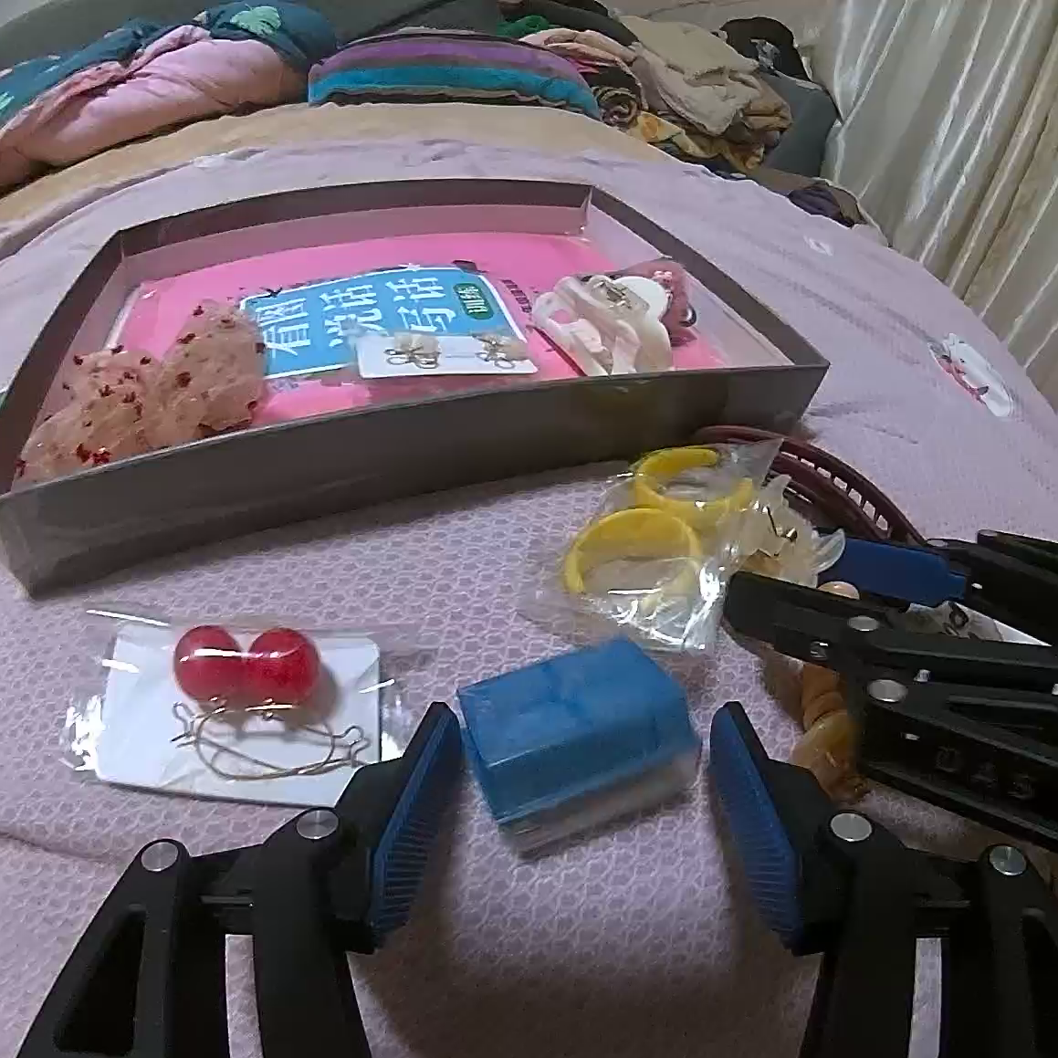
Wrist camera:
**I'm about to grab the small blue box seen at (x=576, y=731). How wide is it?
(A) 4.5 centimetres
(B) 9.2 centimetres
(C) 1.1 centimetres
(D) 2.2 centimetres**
A

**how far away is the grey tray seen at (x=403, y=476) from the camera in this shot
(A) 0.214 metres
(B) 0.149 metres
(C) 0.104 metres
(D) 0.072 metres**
B

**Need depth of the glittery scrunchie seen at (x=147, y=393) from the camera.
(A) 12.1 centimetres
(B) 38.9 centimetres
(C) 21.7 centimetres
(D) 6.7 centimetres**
A

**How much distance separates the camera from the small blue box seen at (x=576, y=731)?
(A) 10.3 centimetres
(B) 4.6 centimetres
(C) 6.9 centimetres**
A

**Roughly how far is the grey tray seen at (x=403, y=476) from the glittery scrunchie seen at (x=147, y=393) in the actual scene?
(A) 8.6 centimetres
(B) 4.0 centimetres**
A

